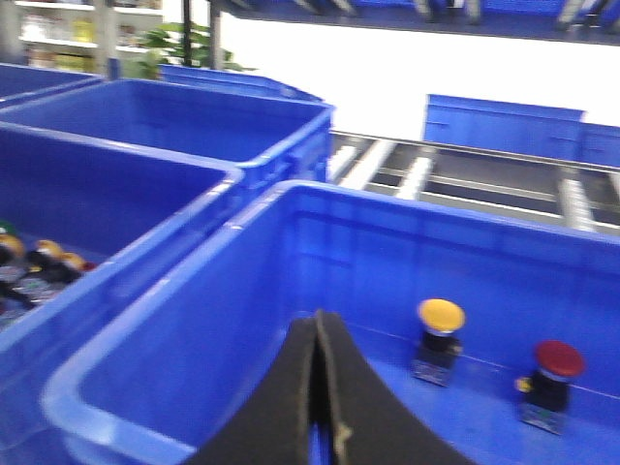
Prompt: If a pointer moved straight across the picture from right to left, would it pass the yellow button at (442, 315) before the red button at (558, 357)?
Response: no

Prompt: Poking the red button at (558, 357) so it moves toward the image's vertical centre line: left or right side?
Response: right

Prompt: If the photo were rotated a quarter turn clockwise, would the yellow button at (442, 315) end up nearer the top or bottom?
Response: bottom

